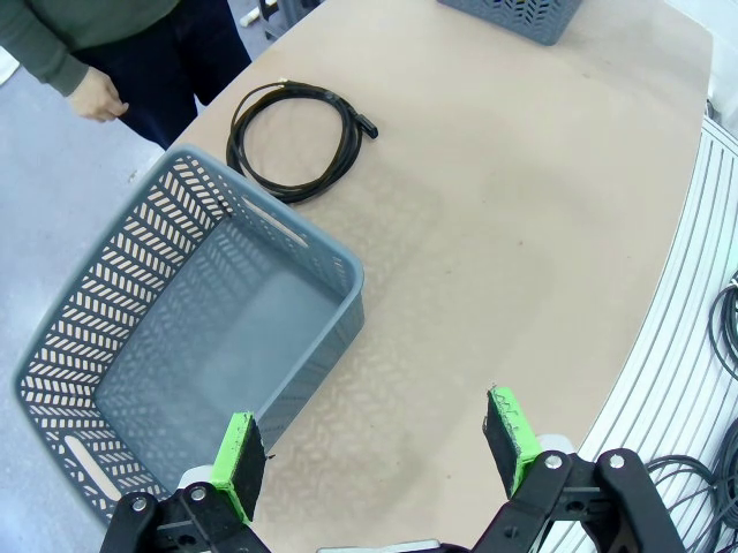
Pick the farther one: the spot at (159, 273) or the spot at (29, 149).
My answer is the spot at (29, 149).
Of the two, the spot at (138, 161) and the tabletop near (519, 207), which one is farther back?
The spot at (138, 161), it's more distant.
closer to camera: the spot at (343, 411) or the spot at (394, 142)?
Looks like the spot at (343, 411).
How far are the spot at (138, 161) and the spot at (343, 411) from each other (cm)?
roughly 161 centimetres
Along the viewing direction, how far away is the spot at (612, 484) (cm)?
Somewhere near 8 centimetres.
Distance between the spot at (159, 273) and the tabletop near (519, 207) please
I need it in cm.
They're about 39 centimetres apart.
What depth would a depth sensor at the camera report for the spot at (464, 389) (cm)?
Estimated at 38 centimetres.
